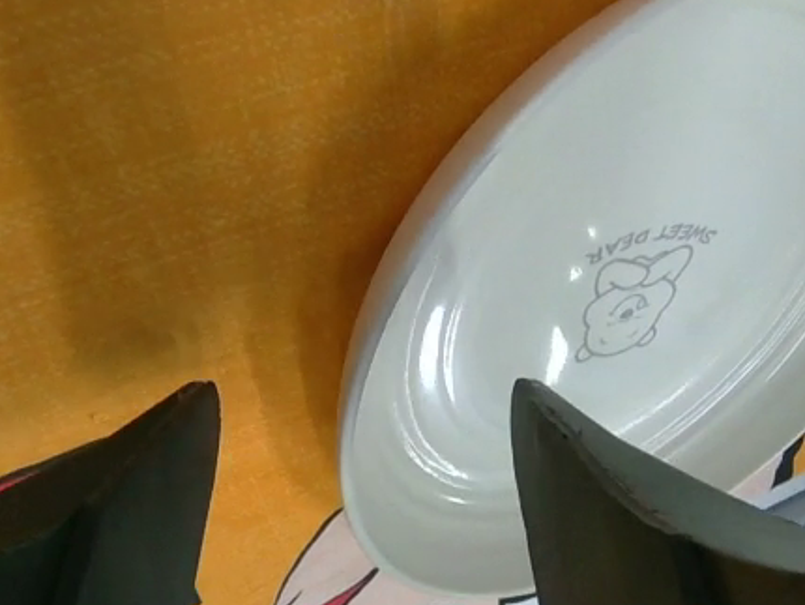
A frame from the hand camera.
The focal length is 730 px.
**Question:** How far is the plate at [687, 227] displaced sideways from the gripper fingers? Measure in centimetres. Round it. Tell me briefly.
**Answer:** It's 9 centimetres to the right.

**Question:** What's the remaining forward stroke to the plate at [687, 227]? Measure in centimetres. Round it. Tell me briefly.
**Answer:** 6 centimetres or so.

